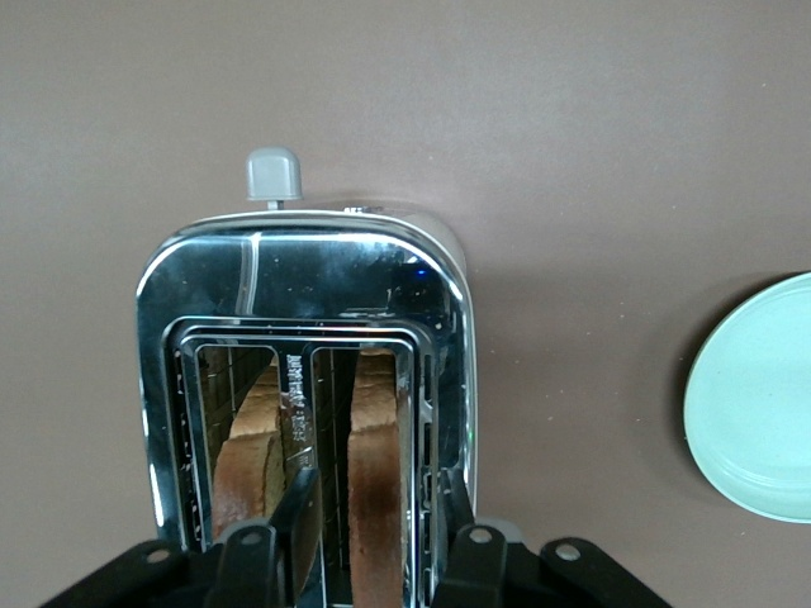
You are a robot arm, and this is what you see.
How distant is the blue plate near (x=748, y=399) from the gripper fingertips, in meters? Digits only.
0.35
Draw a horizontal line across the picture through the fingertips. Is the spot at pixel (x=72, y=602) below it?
yes
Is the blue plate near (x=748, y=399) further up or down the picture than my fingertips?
up
